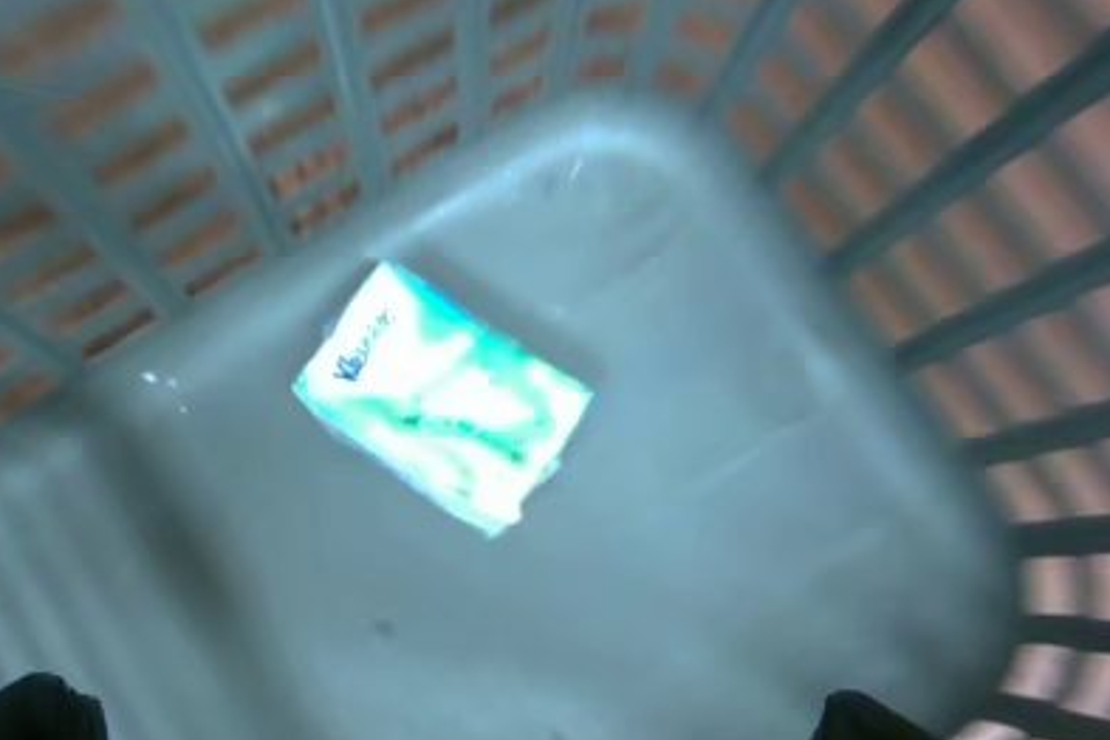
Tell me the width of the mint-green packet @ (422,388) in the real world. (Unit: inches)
1.9in
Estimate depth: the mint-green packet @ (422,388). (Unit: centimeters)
26.9cm
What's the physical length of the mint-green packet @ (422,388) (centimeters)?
7.6cm
